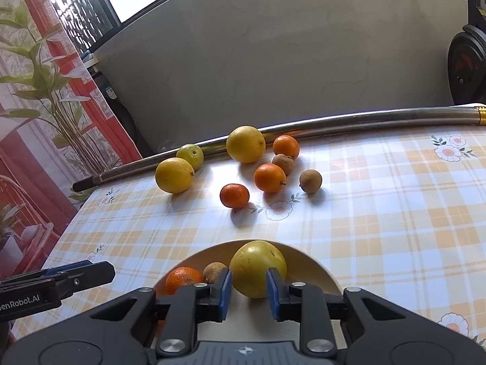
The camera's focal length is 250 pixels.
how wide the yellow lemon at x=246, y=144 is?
55 mm
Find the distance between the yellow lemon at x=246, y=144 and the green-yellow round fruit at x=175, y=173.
113 mm
